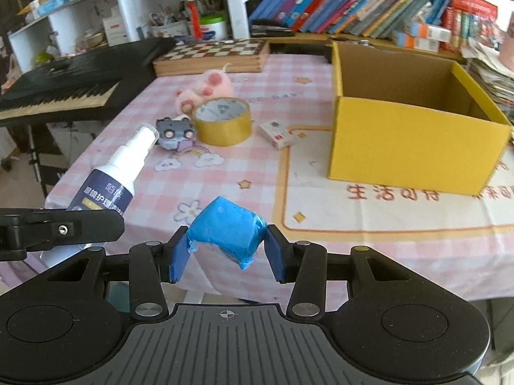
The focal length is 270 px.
Question: To centre the grey cat toy in a zoomed-in view, which direction should the view window pan, right or left?
Answer: left

Question: If you cut the picture in two and binned the half with the grey cat toy, which half, left or right, did you bin?
Answer: left

